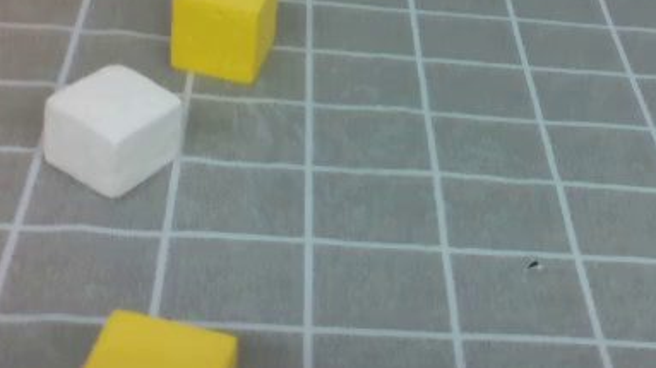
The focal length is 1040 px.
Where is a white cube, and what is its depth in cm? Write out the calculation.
Pixel: (110, 124)
Edge pixels: (55, 94), (166, 161)
Size in the image = √((166 − 55)² + (161 − 94)²) = 130 px
Actual size ≈ 4.4 cm
Depth = focal length × actual size / size in the image = 1040 × 4.4 / 130 = 35.2 cm
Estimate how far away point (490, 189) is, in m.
0.399
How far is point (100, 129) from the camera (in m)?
0.350
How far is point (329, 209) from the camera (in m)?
0.378
